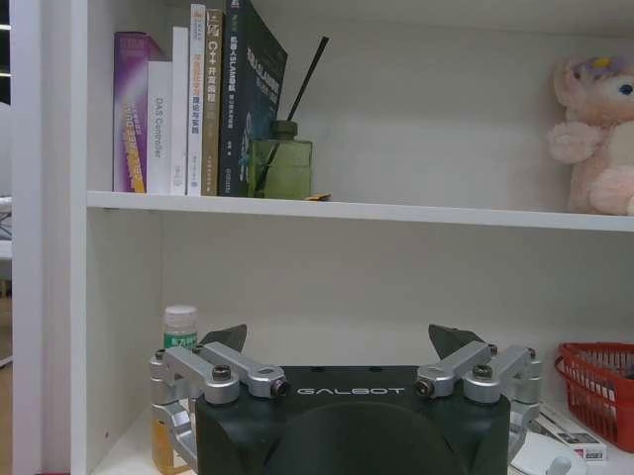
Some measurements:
From where the picture was taken, the spot at pixel (x=124, y=150) is about 0.496 meters away.
The spot at pixel (x=131, y=260) and the spot at pixel (x=364, y=247) sit about 0.379 meters from each other.
The segment joining the spot at pixel (x=52, y=323) and the spot at pixel (x=198, y=208) has a length of 0.467 meters.
The distance from the camera to the spot at pixel (x=52, y=323) is 0.701 meters.
